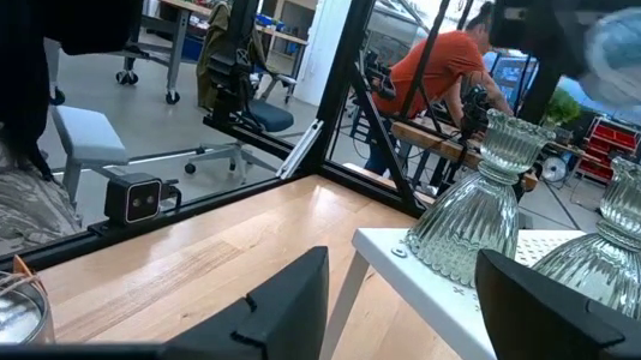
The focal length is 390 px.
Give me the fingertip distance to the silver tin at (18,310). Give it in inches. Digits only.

7.5

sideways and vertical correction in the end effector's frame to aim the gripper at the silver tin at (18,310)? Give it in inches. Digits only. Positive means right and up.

[-6.9, -2.2]

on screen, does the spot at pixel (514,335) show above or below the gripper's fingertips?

below

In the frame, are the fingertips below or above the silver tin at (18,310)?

above

